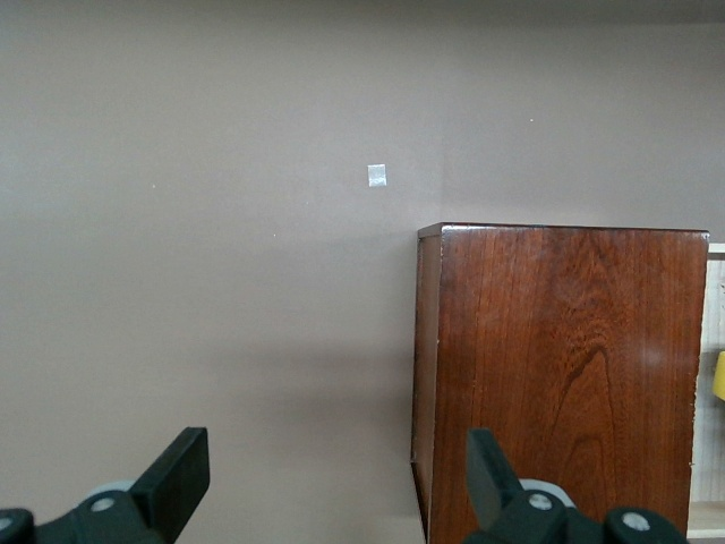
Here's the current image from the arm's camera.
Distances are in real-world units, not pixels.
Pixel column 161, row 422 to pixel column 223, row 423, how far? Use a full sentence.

The Euclidean distance from pixel column 161, row 422 to pixel column 223, row 423 measures 9.1 centimeters.

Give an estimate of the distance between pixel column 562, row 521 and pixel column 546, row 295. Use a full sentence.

The vector from pixel column 562, row 521 to pixel column 546, row 295 has a length of 34.4 centimeters.

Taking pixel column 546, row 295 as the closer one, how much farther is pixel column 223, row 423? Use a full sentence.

Seen from the camera, pixel column 223, row 423 lies further off than pixel column 546, row 295 by about 21.9 centimeters.

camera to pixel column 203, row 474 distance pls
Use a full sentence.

The distance between the camera and pixel column 203, row 474 comes out to 14.6 centimeters.

